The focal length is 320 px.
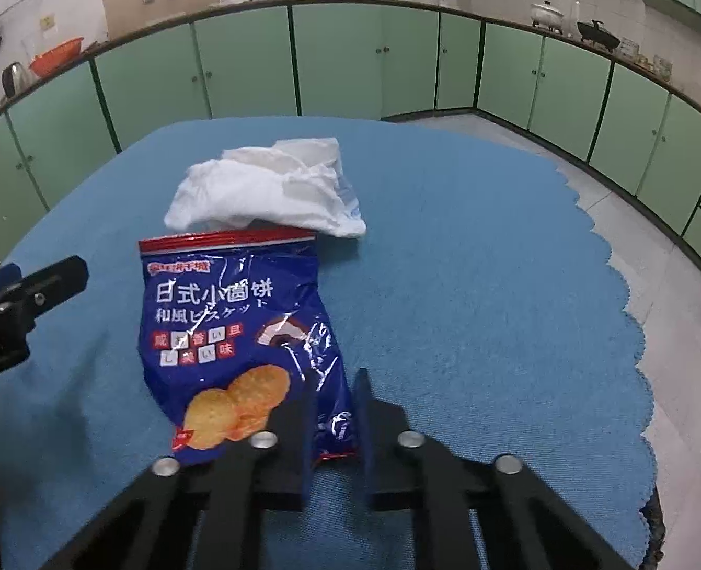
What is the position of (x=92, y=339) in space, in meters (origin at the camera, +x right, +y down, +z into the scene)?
(-0.150, 0.030, 0.140)

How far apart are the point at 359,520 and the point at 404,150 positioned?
28.5 centimetres

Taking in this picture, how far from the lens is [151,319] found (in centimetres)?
11.8

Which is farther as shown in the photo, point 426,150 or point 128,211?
point 426,150

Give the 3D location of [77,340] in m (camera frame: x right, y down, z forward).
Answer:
(-0.165, 0.032, 0.139)

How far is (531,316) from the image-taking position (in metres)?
0.14

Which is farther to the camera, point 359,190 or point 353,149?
point 353,149

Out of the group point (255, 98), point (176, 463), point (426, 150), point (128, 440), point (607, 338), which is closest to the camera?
point (176, 463)

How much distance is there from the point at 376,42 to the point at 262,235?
1.72m

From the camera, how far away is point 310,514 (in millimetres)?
90

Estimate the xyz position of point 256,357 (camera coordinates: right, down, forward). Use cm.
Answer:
(-3.7, 2.9, 12.2)

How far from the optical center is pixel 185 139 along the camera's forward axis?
34.7 centimetres

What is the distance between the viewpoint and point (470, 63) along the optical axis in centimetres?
171.0

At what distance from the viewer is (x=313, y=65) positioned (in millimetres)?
1283

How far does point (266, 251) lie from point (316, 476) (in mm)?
105

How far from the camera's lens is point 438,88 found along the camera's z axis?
1739 millimetres

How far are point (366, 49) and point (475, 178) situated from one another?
5.184 ft

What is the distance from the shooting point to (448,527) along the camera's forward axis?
1.84 inches

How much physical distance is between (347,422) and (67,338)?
17.8cm

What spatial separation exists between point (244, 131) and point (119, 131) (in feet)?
3.86

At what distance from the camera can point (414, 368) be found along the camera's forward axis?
13.0 cm

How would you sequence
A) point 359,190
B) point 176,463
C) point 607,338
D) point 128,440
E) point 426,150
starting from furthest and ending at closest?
point 426,150 > point 359,190 > point 607,338 > point 128,440 > point 176,463
